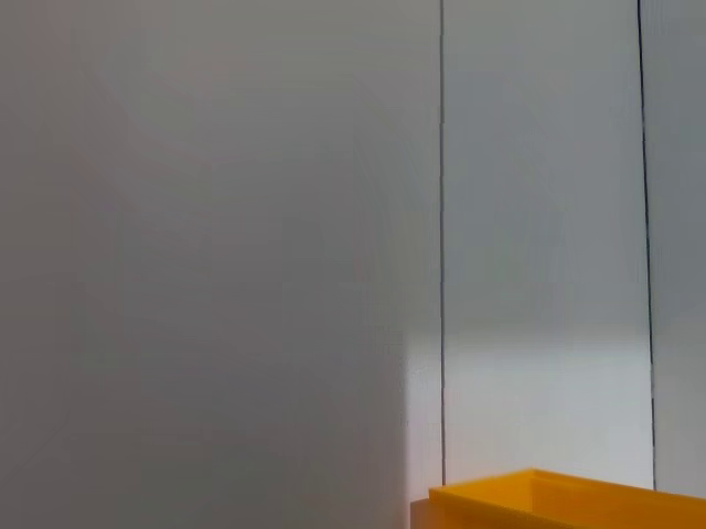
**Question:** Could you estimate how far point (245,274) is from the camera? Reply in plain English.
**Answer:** In this image, the depth of point (245,274) is roughly 45.9 cm.

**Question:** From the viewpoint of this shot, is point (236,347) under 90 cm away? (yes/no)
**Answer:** Yes.

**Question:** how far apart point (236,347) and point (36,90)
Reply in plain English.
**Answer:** Point (236,347) and point (36,90) sit about 19.5 cm from each other.

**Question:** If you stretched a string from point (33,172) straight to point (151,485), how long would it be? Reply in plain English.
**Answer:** Between point (33,172) and point (151,485), the distance is 19.4 cm.

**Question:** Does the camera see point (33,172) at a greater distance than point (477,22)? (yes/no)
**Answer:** No.

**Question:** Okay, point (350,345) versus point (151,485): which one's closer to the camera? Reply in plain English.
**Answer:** Point (350,345) and point (151,485) differ in depth, and the closer of them is point (151,485).

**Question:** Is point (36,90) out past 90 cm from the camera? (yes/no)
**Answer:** No.

